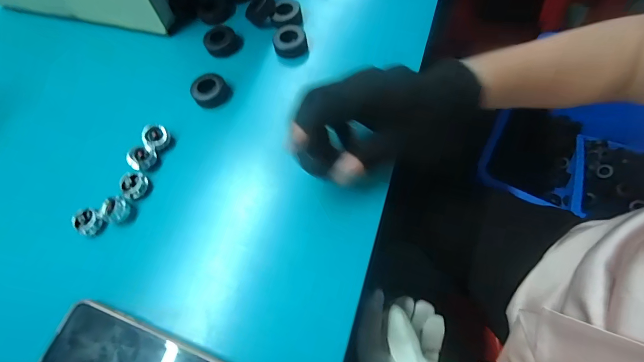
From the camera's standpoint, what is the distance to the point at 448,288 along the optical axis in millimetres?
582

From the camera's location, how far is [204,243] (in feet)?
0.966

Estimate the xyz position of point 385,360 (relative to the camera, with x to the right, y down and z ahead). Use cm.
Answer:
(5.5, 15.7, 29.1)

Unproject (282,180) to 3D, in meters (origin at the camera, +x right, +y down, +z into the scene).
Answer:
(-0.036, 0.000, 0.307)

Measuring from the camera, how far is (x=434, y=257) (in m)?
0.593

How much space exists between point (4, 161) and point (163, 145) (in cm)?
23.4

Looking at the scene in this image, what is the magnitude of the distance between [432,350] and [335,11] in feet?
1.298

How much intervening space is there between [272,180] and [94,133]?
0.290 metres

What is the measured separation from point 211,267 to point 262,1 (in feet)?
0.998

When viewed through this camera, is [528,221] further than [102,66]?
Yes

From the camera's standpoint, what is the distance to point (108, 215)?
30.5 cm

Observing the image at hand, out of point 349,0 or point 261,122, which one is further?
point 349,0

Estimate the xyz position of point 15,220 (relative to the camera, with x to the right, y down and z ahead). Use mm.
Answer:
(-359, 47, 388)

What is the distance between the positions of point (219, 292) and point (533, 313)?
12.31 inches

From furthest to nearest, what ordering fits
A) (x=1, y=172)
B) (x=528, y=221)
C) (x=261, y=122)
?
(x=528, y=221) → (x=1, y=172) → (x=261, y=122)

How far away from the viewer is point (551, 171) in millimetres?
1041

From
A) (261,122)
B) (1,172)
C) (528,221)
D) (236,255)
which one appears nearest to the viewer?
(236,255)

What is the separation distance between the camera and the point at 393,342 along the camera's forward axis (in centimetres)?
28.4

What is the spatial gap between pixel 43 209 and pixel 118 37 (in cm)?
23.3

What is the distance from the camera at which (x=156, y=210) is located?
1.038ft

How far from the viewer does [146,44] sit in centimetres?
42.5

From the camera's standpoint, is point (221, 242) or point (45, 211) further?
point (45, 211)

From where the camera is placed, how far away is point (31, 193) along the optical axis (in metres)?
0.405
